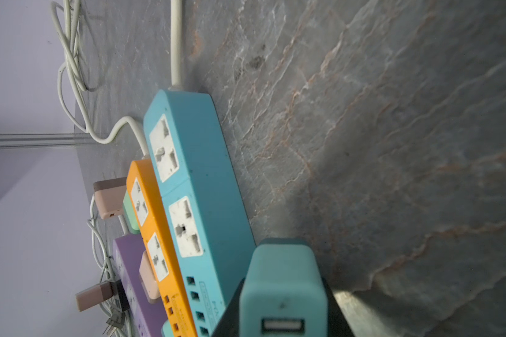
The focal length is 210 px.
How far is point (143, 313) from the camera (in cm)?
24.7
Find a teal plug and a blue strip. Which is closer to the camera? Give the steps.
Teal plug: at (283, 301), depth ~ 5.9 cm
Blue strip: at (194, 199), depth ~ 11.6 cm
Compare the depths: 5.9 < 11.6
Answer: teal plug
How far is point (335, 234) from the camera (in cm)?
9.6
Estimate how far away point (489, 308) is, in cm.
6.4
